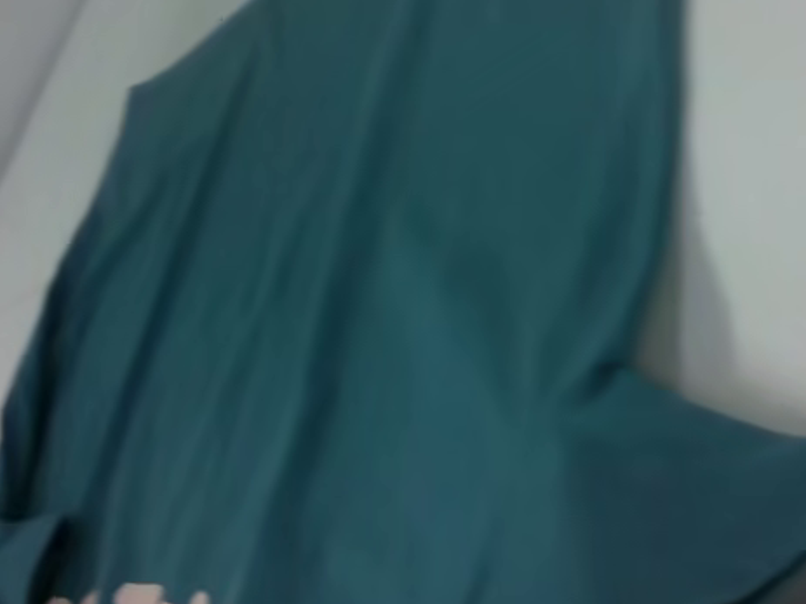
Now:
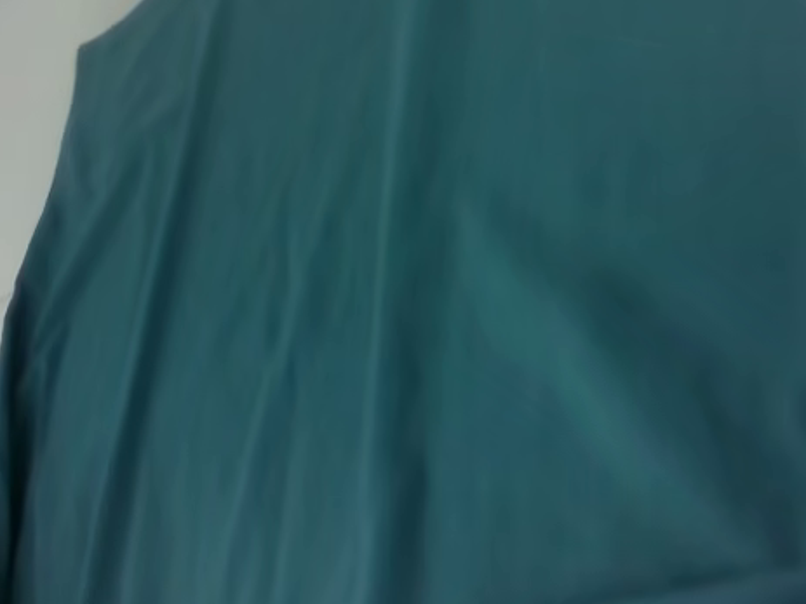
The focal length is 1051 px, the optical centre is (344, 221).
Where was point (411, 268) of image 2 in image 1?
[348, 252]
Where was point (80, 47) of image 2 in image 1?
[130, 88]
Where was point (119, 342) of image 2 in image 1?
[134, 310]
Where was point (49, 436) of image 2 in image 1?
[71, 380]
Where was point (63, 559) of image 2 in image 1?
[73, 464]
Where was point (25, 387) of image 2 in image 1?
[56, 345]
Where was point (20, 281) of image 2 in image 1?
[61, 266]
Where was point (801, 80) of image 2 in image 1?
[592, 134]
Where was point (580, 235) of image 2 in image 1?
[454, 229]
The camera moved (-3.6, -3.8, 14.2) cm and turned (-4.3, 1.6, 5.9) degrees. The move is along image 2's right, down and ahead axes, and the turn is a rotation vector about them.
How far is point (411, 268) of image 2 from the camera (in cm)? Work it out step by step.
Match in image 1: (348, 252)
Lens distortion: small
With the camera's turn undone = (348, 252) rotated by (4.3, -1.6, -5.9) degrees = (318, 174)
Parallax in y = 174 - 268 = -94 px
Pixels from centre = 174 - 221 = -47 px
Depth = (focal length × move down - pixels from centre × move ahead) / parallax = (1051 × (-3.8) - (-47) × 14.2) / (-94) = (-3993.8 - (-667.4)) / (-94) = -3326.4 / (-94) = 35.4 cm
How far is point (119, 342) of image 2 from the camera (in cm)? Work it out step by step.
Match in image 1: (134, 310)
Lens distortion: small
With the camera's turn undone = (134, 310) rotated by (4.3, -1.6, -5.9) degrees = (111, 254)
Parallax in y = 254 - 342 = -88 px
Pixels from centre = 254 - 221 = 33 px
Depth = (focal length × move down - pixels from centre × move ahead) / parallax = (1051 × (-3.8) - 33 × 14.2) / (-88) = (-3993.8 - 468.6) / (-88) = -4462.4 / (-88) = 50.7 cm
